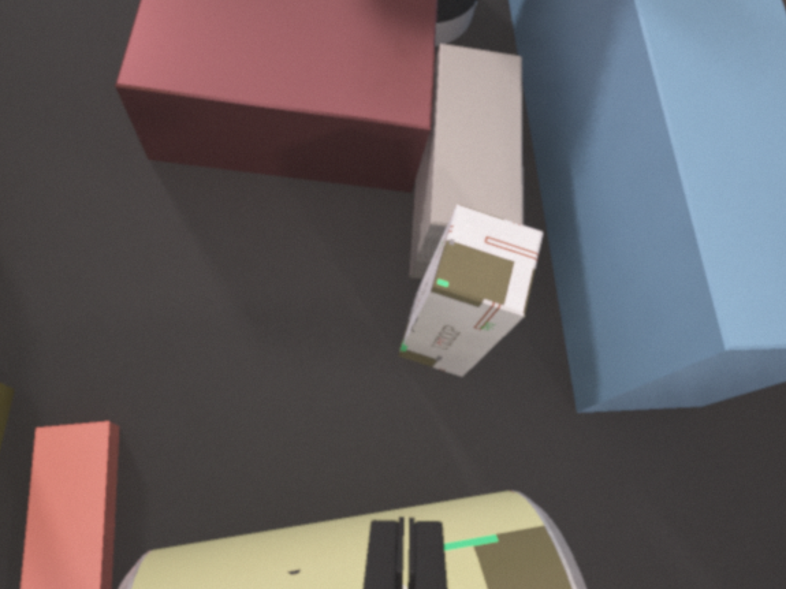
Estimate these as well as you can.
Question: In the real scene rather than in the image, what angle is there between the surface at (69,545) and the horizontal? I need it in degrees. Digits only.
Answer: 0

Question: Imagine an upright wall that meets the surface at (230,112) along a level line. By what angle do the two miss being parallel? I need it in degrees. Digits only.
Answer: 0

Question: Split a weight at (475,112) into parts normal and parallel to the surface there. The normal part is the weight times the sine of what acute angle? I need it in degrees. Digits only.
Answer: 90

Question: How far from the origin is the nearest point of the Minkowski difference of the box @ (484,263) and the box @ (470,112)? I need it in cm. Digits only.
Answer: 0.6

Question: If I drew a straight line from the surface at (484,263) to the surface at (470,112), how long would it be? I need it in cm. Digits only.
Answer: 7.4

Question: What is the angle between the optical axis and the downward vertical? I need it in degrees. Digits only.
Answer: 21

